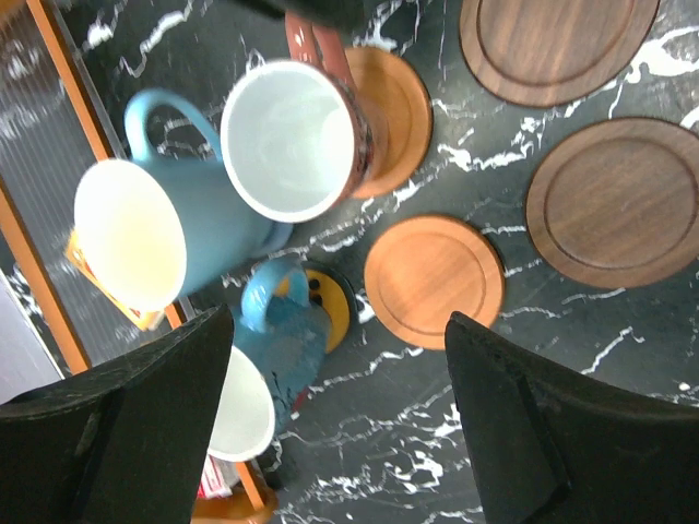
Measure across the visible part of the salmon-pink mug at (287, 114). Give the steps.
Physical size ≈ 6.7 cm
Edge pixels: (260, 66), (338, 201)
Size in pixels = √((338 − 260)² + (201 − 66)²) = 156 px
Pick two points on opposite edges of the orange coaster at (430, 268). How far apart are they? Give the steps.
Physical size ≈ 8.8 cm
Edge pixels: (374, 308), (494, 250)
Size in pixels = √((494 − 374)² + (308 − 250)²) = 133 px
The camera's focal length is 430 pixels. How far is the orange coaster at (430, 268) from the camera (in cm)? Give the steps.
Distance from the camera = focal length × physical size / size in pixels = 430 × 8.8 / 133 = 28.5 cm
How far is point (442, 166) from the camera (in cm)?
25.6
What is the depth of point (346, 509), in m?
0.367
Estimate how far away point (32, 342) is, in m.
0.460
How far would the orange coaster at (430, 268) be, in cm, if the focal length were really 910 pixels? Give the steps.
Distance from the camera = focal length × physical size / size in pixels = 910 × 8.8 / 133 = 60.2 cm
